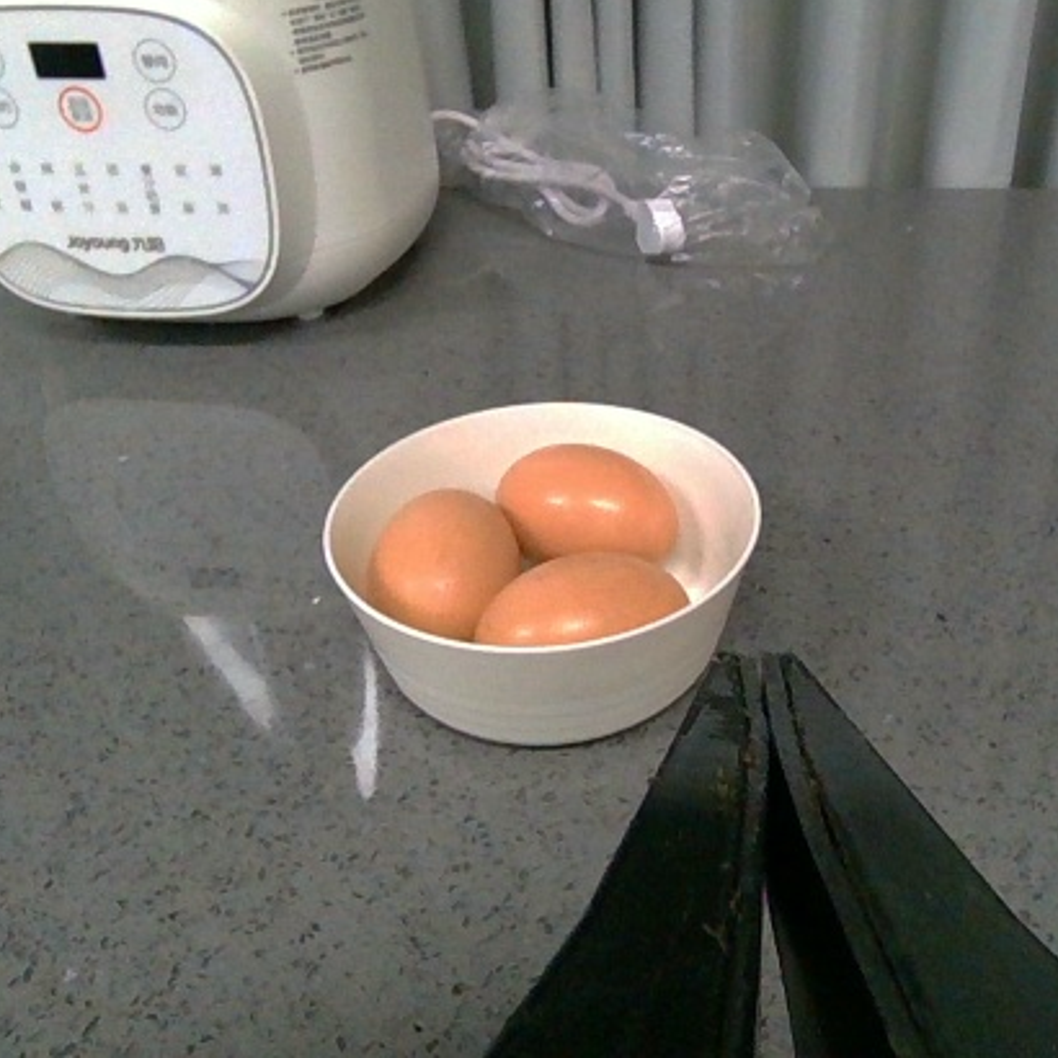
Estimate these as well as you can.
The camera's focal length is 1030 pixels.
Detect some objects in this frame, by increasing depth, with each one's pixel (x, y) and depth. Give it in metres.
1. white bowl: [558, 695]; 0.245 m
2. brown egg: [563, 599]; 0.252 m
3. brown egg: [439, 561]; 0.272 m
4. brown egg: [558, 501]; 0.300 m
5. white power cord: [579, 194]; 0.612 m
6. clear plastic bag: [576, 166]; 0.622 m

